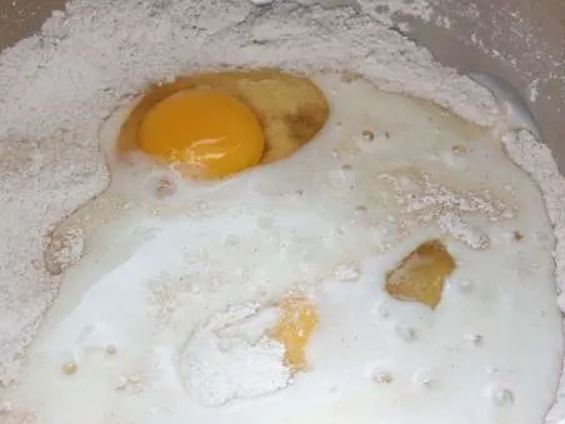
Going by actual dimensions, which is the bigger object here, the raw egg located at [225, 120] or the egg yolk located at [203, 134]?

That would be the raw egg.

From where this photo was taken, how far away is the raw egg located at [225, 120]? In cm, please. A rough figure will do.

Close to 51 cm.

